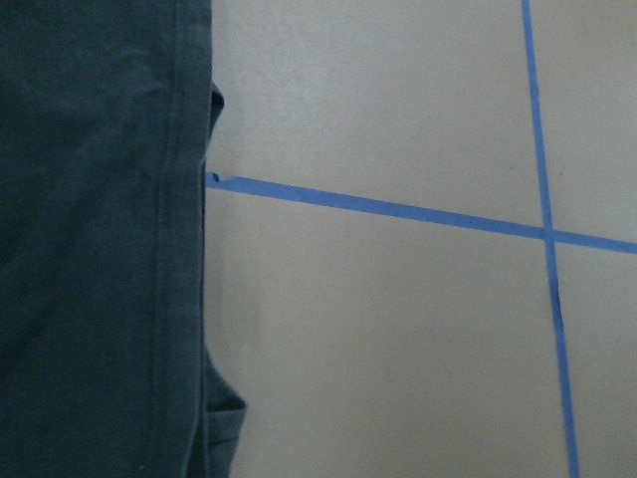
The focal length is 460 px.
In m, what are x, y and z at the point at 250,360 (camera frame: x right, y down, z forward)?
(-0.039, 0.069, 0.259)

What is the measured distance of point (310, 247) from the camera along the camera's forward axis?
0.29 metres

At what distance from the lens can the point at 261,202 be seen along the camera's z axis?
0.28m

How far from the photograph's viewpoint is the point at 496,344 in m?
0.33

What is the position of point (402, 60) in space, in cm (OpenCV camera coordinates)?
(6.3, -13.6, 35.3)

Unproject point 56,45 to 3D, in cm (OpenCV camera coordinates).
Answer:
(-14.5, -10.6, 25.3)

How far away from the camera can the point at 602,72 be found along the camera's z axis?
448mm

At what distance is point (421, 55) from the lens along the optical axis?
0.36 m

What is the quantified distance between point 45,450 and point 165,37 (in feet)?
0.76

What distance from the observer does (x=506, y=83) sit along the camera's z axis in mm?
391

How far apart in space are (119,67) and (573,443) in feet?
1.28

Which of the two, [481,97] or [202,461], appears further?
[481,97]

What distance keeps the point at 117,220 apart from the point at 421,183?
0.20m

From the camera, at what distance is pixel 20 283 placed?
0.22 meters

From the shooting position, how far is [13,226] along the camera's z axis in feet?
0.74

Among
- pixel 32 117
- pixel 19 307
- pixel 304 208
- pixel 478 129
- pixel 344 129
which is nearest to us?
pixel 19 307

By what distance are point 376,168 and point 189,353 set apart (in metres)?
0.17

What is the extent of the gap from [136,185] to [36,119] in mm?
60

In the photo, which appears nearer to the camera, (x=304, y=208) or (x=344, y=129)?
(x=304, y=208)

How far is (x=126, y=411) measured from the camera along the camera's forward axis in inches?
8.96

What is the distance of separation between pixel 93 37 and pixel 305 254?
175 millimetres

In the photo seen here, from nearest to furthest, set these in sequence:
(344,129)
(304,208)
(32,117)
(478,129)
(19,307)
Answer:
(19,307), (32,117), (304,208), (344,129), (478,129)

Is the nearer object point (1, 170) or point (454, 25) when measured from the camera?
point (1, 170)
